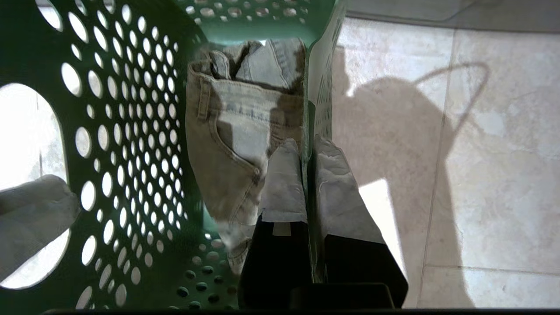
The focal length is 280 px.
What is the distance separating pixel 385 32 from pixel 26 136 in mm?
625

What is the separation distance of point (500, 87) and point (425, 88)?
11.5 centimetres

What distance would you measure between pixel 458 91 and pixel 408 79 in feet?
0.26

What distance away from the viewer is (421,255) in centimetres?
46.7

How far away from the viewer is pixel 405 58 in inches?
17.43

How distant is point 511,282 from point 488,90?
31.3 centimetres

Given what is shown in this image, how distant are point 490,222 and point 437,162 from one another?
131 mm

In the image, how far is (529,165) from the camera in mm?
448

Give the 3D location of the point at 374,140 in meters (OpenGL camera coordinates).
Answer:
(0.150, 0.034, -0.463)

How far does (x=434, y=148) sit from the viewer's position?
0.46 m

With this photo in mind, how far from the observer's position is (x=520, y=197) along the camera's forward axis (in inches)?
17.86

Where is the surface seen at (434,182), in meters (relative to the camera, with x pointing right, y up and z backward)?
(0.248, -0.035, -0.460)

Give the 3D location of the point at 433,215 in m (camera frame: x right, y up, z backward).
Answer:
(0.247, -0.090, -0.463)

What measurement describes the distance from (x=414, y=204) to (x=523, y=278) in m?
0.21

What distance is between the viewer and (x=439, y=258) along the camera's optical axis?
0.47 m

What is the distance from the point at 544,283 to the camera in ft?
1.50

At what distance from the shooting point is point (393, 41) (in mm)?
441

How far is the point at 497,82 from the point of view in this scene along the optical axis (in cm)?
43.8
